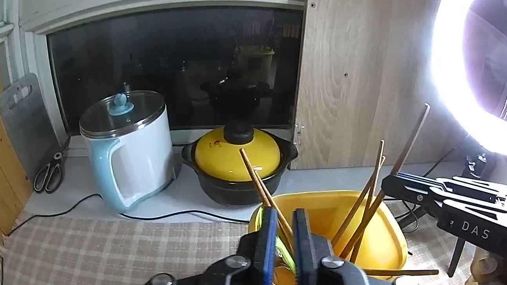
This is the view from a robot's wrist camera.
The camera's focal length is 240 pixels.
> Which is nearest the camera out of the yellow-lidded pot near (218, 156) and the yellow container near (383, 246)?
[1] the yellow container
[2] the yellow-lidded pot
1
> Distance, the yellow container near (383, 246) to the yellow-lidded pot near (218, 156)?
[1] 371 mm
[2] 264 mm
2
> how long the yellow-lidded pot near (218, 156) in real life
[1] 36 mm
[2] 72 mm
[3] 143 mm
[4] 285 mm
3
